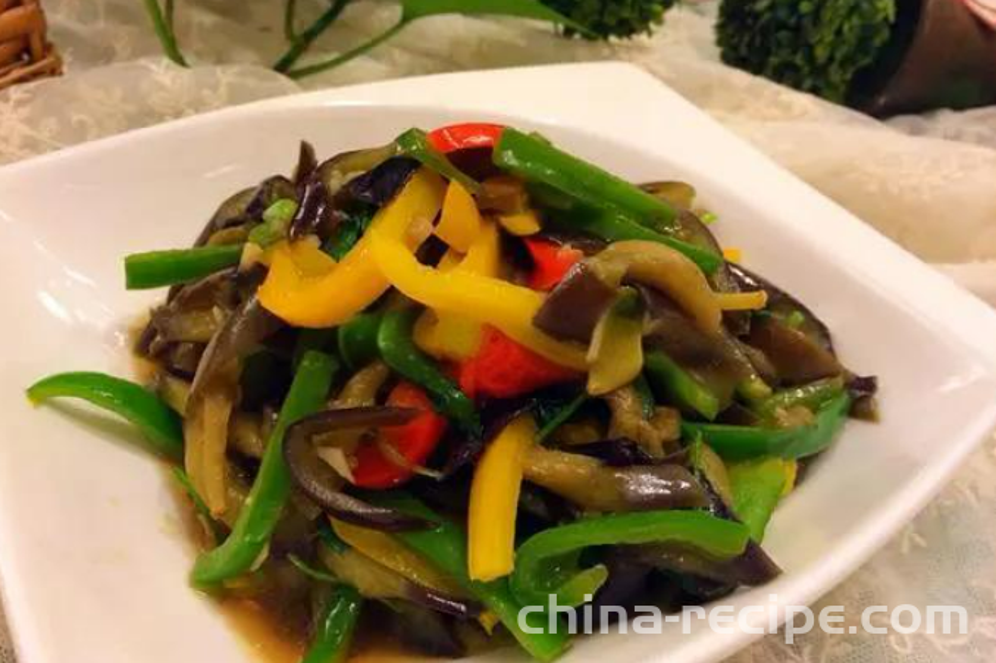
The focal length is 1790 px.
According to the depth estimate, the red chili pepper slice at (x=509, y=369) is 16.3 in from the camera.
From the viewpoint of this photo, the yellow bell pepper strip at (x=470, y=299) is 16.0 in away.
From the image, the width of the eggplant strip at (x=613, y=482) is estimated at 0.4 in.
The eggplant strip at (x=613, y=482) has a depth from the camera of 15.8 in.
